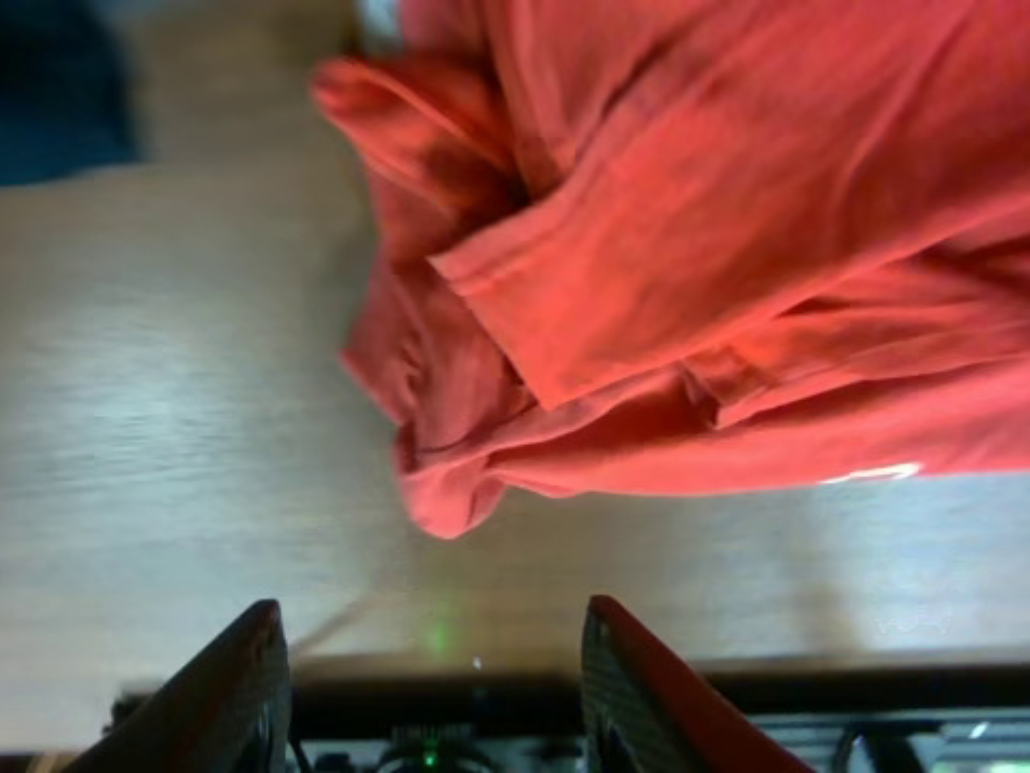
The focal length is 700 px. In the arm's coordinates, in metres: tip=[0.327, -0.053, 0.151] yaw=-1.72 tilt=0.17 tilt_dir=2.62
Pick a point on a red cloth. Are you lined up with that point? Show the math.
Red cloth: pixel (749, 271)
Where the gripper would land: (466, 238)
Offset right in the picture ≈ 0.085 m
Offset up in the picture ≈ -0.008 m
Picture right, in the arm's axes = (cos(yaw), sin(yaw)) = (cos(-1.72), sin(-1.72)) = (-0.149, -0.989)
Picture up, in the arm's axes = (-sin(yaw), cos(yaw)) = (0.989, -0.149)
Move = offset right × picture right + offset up × picture up = 0.085 × (-0.149, -0.989) + (-0.008) × (0.989, -0.149) = (-0.021, -0.083) m
Target = tip + move = (0.327, -0.053) + (-0.021, -0.083) = (0.306, -0.136) m
Length of the move = √((-0.021)² + (-0.083)²) = 0.086 m
Lined up (within 0.02 m)? 0.086 ≥ 0.02, so no
